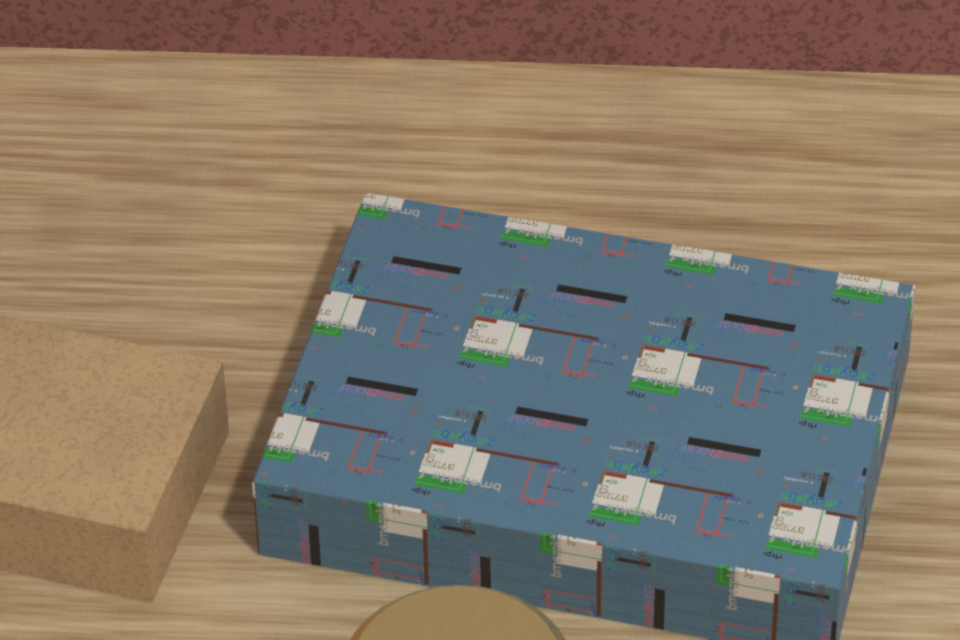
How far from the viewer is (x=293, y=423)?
142.0 centimetres

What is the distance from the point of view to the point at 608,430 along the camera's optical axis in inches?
55.72

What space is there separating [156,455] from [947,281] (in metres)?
0.316

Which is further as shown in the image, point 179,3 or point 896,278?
point 179,3

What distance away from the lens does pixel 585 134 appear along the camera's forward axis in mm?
1579

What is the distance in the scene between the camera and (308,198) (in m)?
1.556

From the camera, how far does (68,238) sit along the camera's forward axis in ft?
5.062

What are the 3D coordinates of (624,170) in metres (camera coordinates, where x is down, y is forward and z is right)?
(-0.058, 1.565, 0.056)

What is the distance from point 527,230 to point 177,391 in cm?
14.8

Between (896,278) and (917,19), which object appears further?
(917,19)

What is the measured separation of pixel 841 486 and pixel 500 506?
0.119 metres

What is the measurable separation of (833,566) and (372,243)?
22.5 cm

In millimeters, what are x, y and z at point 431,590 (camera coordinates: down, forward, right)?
(86, 1271, -15)

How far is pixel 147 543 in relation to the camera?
4.573 feet

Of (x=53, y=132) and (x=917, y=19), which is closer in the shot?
(x=53, y=132)

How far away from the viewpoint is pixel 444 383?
4.698 ft

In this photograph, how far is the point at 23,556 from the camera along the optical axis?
4.650 feet
